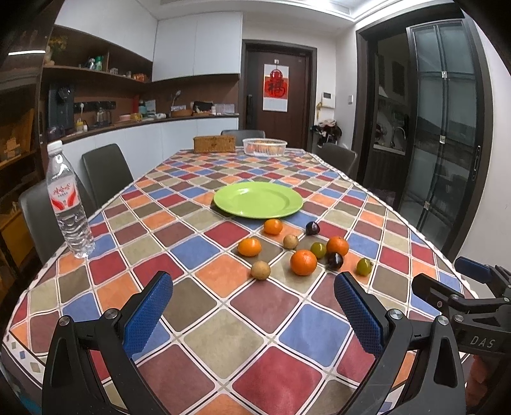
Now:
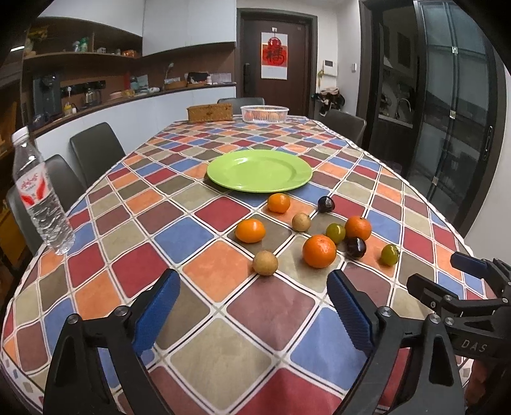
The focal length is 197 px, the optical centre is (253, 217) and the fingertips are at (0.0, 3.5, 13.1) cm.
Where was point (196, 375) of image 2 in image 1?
[204, 350]
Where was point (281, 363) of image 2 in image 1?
[271, 343]
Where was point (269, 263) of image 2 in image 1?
[263, 270]
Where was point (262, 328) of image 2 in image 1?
[257, 317]
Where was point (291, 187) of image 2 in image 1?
[284, 214]
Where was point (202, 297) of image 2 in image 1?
[210, 294]
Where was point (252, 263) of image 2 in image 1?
[250, 271]
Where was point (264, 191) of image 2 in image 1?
[262, 217]
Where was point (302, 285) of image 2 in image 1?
[289, 288]
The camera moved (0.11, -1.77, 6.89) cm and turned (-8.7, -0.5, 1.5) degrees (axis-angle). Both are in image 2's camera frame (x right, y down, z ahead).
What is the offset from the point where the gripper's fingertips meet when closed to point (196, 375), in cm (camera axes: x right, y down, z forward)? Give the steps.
Same point in image 1: (204, 350)
Lens distortion: too large to triangulate
Depth by eye ≈ 12.2 cm
Right of the camera ≈ -4.8 cm
Down from the camera ≈ 13.5 cm
Offset = (right, down, depth) − fingertips = (-4.8, 13.5, 12.2) − (0.0, 3.5, 13.1) = (-4.8, 10.0, -0.9) cm
Between the fingers? no
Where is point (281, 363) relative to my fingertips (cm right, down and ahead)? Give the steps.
Same point in image 1: (271, 343)
Lens distortion: too large to triangulate
Depth by eye ≈ 13.4 cm
Right of the camera ≈ 2.4 cm
Down from the camera ≈ 12.6 cm
Offset = (right, down, depth) − fingertips = (2.4, 12.6, 13.4) − (0.0, 3.5, 13.1) = (2.4, 9.1, 0.3) cm
Between the fingers? no
